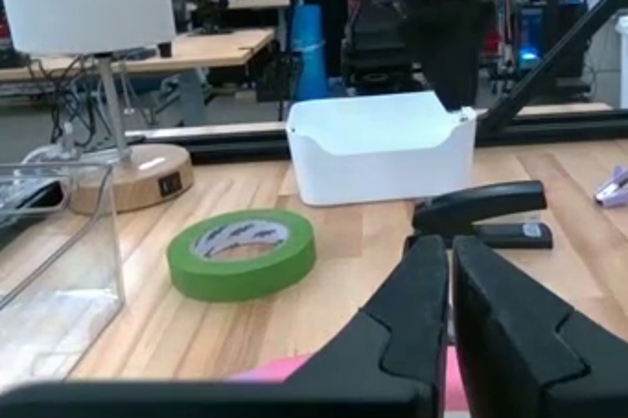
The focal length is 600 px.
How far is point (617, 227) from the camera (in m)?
0.539
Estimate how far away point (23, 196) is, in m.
0.632
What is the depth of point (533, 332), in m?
0.070
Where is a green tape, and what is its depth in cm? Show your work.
Position in the image: (210, 278)
Endpoints: (169, 270), (314, 241)
Size in the image = √((314 − 169)² + (270 − 241)²) = 148 px
Physical size ≈ 11.4 cm
Depth = focal length × physical size / size in the image = 600 × 11.4 / 148 = 46.2 cm
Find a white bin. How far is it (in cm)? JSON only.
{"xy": [385, 131], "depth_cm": 70.3}
